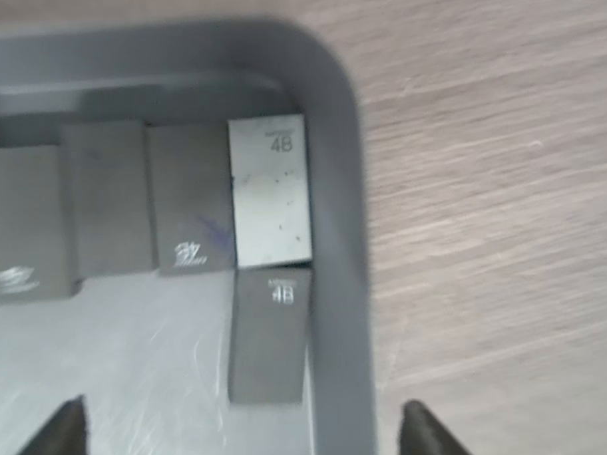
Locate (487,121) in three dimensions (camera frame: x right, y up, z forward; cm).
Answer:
(6.6, 3.7, 16.8)

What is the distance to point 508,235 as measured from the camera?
7.06 inches

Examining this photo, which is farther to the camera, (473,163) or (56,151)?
(473,163)

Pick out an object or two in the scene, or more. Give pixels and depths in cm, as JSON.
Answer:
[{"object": "dark eraser", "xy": [266, 339], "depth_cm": 16.0}]

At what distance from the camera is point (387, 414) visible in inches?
7.22

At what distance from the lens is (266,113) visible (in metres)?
0.151

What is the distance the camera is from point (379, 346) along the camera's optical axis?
0.582ft

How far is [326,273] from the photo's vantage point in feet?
0.501

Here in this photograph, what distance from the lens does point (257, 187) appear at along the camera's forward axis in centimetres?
14.7

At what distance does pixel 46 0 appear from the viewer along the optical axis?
5.04 inches

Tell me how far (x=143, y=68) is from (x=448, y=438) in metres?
0.124

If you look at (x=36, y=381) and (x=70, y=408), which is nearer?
(x=70, y=408)

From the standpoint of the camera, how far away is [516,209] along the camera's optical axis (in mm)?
178

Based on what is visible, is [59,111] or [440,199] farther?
[440,199]

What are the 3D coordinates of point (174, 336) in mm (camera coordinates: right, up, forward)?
(-46, -35, 159)

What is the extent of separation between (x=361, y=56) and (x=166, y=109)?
0.070m

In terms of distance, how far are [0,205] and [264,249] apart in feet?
0.273

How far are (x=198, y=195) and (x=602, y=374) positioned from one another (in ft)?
0.567
